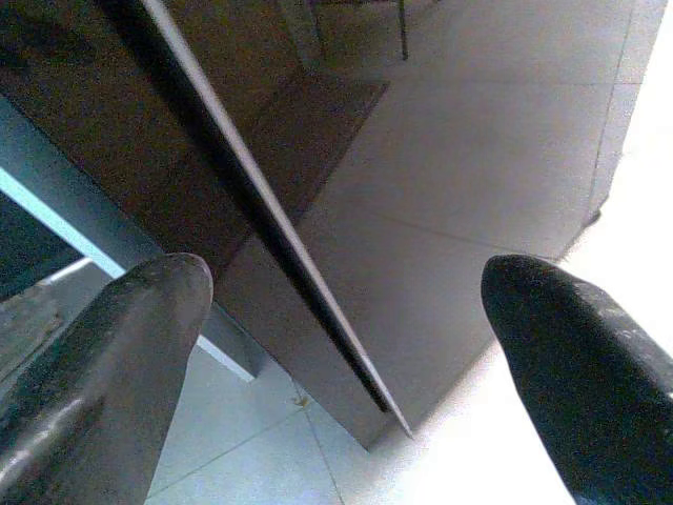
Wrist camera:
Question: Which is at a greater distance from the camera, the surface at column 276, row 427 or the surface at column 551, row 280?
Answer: The surface at column 276, row 427

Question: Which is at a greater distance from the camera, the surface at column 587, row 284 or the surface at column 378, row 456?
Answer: The surface at column 378, row 456

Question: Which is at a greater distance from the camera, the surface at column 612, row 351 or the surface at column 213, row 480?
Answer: The surface at column 213, row 480

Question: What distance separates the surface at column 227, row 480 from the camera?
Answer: 843 mm

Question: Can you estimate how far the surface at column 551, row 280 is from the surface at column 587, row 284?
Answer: 6 mm

